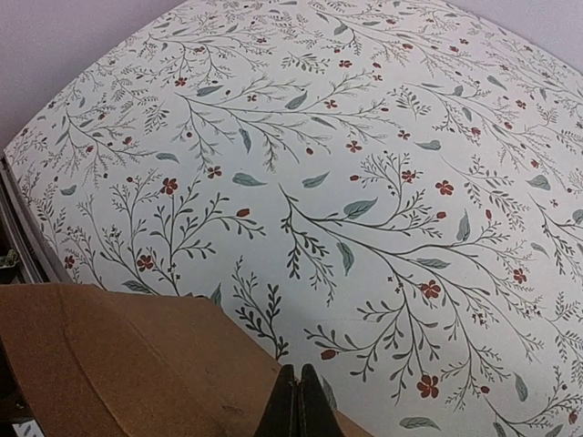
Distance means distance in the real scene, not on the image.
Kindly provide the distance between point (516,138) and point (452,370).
0.26 metres

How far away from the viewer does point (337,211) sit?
0.25 metres

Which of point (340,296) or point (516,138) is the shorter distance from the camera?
Point (340,296)

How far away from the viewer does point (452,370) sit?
0.19 metres

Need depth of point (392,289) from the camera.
0.22 metres

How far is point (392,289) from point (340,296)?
0.04 metres

